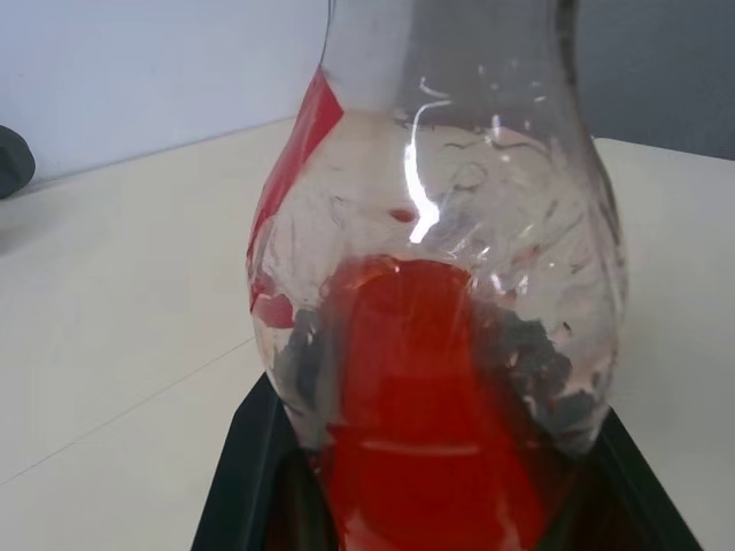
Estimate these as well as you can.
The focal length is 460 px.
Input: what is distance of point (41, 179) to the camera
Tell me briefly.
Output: 512 millimetres or so.
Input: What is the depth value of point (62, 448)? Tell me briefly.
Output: Estimated at 209 millimetres.
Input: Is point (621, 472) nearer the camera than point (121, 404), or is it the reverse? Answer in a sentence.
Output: It looks like point (621, 472) is nearer.
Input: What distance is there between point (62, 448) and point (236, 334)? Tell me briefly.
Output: About 99 millimetres apart.
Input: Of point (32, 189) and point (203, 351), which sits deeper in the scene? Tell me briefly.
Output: Point (32, 189), by depth.
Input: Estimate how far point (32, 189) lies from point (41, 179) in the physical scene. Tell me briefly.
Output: Around 32 millimetres, point to point.
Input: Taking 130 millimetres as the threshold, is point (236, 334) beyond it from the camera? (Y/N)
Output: Y
